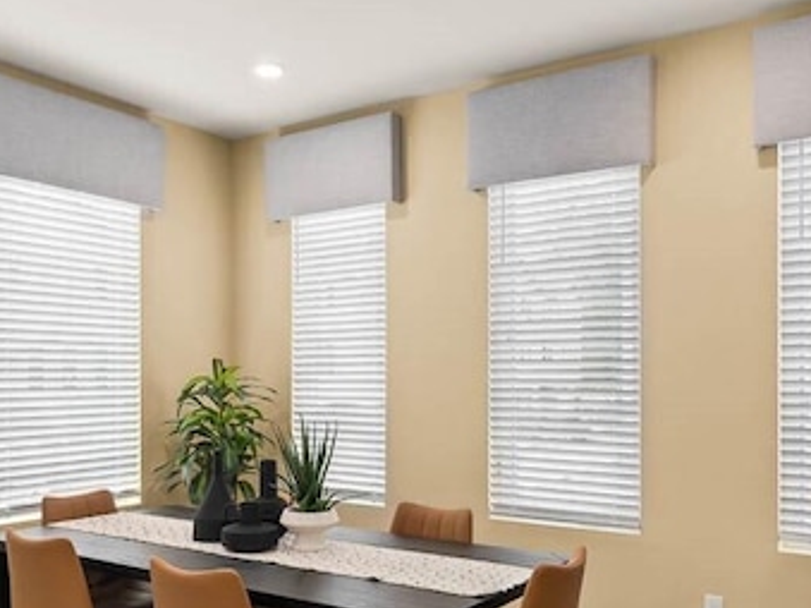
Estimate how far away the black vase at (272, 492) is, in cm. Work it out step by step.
Edges: (271, 458), (271, 522)
Actual span ≈ 22.3 cm
Apparent span = 522 - 458 = 64 px
Focal length ≈ 860 px
Depth = focal length × actual span / apparent span = 860 × 22.3 / 64 = 299.7 cm
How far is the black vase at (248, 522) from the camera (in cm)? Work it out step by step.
Edges: (222, 529), (284, 529)
Actual span ≈ 20.3 cm
Apparent span = 284 - 222 = 62 px
Depth = focal length × actual span / apparent span = 860 × 20.3 / 62 = 281.6 cm
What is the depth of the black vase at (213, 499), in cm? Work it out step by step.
Edges: (223, 453), (197, 541)
Actual span ≈ 32.2 cm
Apparent span = √((223 - 197)² + (541 - 453)²) = 92 px
Depth = focal length × actual span / apparent span = 860 × 32.2 / 92 = 301.0 cm
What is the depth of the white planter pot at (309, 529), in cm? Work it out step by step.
Edges: (280, 522), (338, 522)
Actual span ≈ 18.9 cm
Apparent span = 338 - 280 = 58 px
Depth = focal length × actual span / apparent span = 860 × 18.9 / 58 = 280.2 cm
